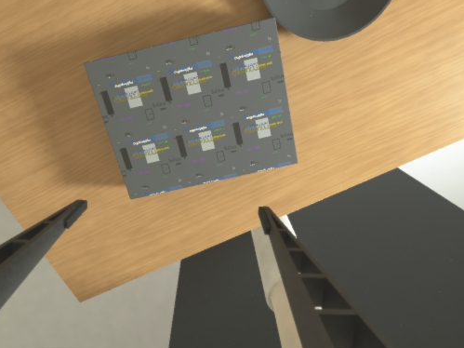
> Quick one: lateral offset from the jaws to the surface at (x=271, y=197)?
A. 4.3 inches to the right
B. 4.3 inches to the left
A
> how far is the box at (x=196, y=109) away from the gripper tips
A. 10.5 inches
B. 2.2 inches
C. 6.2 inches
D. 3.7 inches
A
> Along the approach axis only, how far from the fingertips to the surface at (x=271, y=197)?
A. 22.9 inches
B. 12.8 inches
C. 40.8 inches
B
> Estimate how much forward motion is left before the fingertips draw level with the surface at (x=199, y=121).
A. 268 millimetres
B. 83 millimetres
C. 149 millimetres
A
